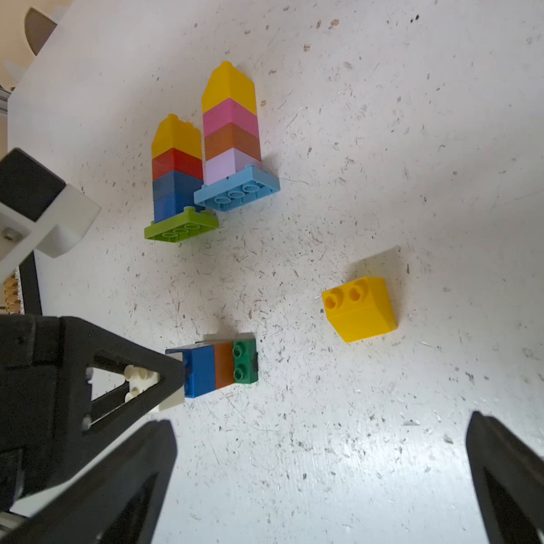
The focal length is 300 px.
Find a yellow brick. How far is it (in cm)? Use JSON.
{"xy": [231, 84], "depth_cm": 24.1}
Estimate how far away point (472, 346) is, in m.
0.171
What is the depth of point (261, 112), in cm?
26.3
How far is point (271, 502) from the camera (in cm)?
23.2
